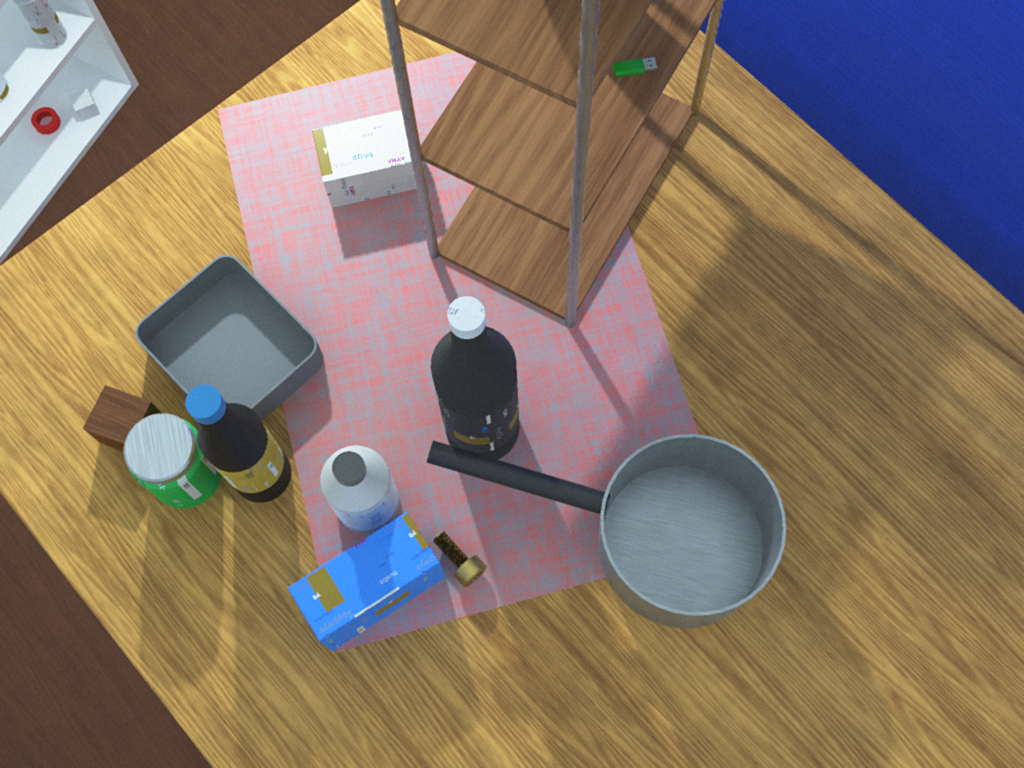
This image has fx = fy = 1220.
Check: the bolt @ [461, 561] nearer than 2000 millimetres to camera? Return a boolean.
True

Say how far the spot at [879, 396] is from the bottle @ [476, 382]. Roughly is fine. Tell me briefly.
Somewhere around 461 millimetres.

distance camera the plug @ [634, 67]
Roughly is fine. Tell me briefly.
1132 millimetres from the camera.

In this picture, how far from the camera is the jar @ [170, 461]? Roughly is fine. Tell me briefly.
That's 1139 millimetres.

The spot at [632, 153] vs the bottle @ [476, 382]: how much deeper into the scene is the first? Roughly is fine. Tell me briefly.
Around 303 millimetres deeper.

